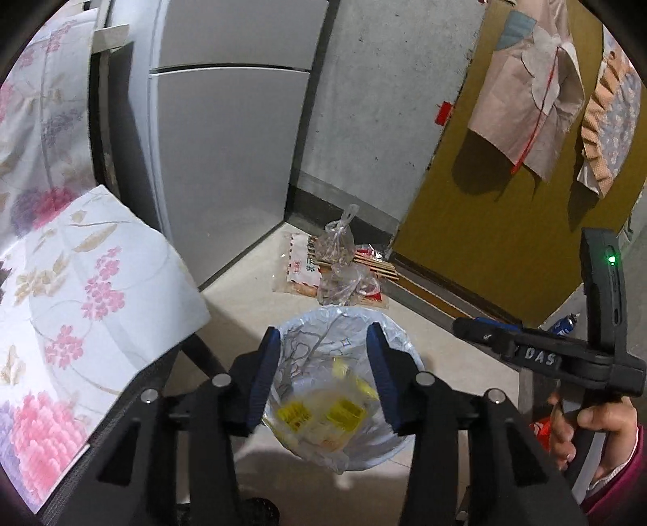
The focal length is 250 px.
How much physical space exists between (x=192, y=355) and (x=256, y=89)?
57.2 cm

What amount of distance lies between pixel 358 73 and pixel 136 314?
836 mm

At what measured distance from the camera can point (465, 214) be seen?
2.163ft

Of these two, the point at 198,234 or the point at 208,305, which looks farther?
the point at 208,305

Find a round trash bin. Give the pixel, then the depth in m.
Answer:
(336, 314), 0.419 m

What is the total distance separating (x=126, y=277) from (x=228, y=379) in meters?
0.142

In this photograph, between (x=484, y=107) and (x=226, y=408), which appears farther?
(x=484, y=107)

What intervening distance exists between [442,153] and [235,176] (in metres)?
0.574

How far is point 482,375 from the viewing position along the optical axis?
69.6 cm

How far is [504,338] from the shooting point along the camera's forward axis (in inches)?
5.12

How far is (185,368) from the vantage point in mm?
532

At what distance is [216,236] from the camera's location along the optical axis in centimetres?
64.6

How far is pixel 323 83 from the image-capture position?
2.165 feet

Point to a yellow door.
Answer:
(506,227)

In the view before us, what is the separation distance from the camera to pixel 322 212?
0.975m

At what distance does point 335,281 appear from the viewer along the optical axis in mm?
753

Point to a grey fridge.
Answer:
(227, 154)

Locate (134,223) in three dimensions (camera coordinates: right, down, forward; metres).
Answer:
(-0.186, -0.049, 0.191)

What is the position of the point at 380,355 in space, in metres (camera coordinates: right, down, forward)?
(0.024, 0.034, 0.097)

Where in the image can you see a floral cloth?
[81,291]

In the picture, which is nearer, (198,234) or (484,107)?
(484,107)
